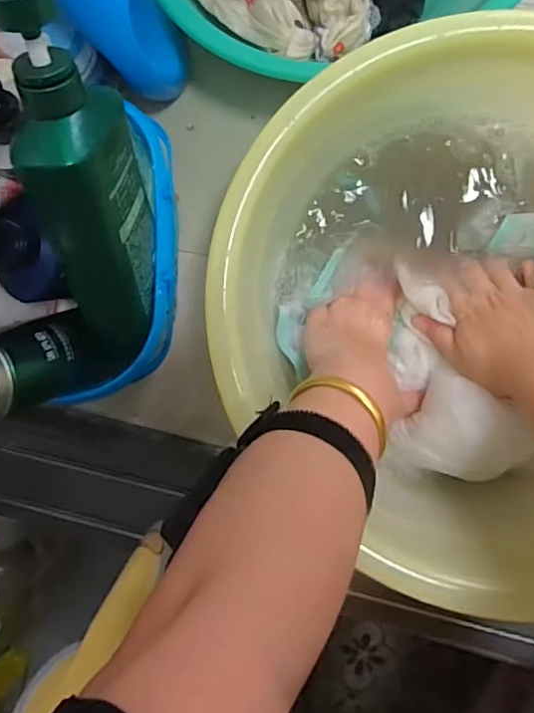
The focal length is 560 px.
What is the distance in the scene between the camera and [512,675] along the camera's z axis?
0.70 m

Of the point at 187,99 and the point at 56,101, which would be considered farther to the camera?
the point at 187,99

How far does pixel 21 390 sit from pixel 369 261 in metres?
0.34

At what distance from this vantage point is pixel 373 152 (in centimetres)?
45.4

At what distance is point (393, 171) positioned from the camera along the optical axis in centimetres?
46.2

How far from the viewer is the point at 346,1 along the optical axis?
1.408 ft

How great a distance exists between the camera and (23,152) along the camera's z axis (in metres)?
0.29

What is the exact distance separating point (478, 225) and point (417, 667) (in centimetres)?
55.5

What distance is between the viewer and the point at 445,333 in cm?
47.0

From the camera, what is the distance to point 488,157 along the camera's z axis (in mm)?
453

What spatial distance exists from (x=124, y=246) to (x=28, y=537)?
48.6 centimetres

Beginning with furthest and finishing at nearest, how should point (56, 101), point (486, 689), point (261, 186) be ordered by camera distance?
point (486, 689), point (261, 186), point (56, 101)

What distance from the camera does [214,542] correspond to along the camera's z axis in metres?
0.24

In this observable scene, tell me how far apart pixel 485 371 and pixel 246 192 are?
0.23 m

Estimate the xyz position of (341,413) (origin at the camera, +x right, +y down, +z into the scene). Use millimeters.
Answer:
(42, 29, 331)

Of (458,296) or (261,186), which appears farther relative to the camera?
(458,296)

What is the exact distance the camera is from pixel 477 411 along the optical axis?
0.43m

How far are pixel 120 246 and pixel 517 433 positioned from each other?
0.32 metres

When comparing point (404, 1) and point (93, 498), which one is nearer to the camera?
point (404, 1)

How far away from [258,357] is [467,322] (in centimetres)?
17.4

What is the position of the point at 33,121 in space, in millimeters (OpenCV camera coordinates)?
(-130, -131, 290)

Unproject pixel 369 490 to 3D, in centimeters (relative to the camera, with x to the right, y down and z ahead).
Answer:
(5.3, 6.6, 31.3)

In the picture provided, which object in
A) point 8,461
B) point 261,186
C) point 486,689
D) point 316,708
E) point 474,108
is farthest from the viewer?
point 316,708
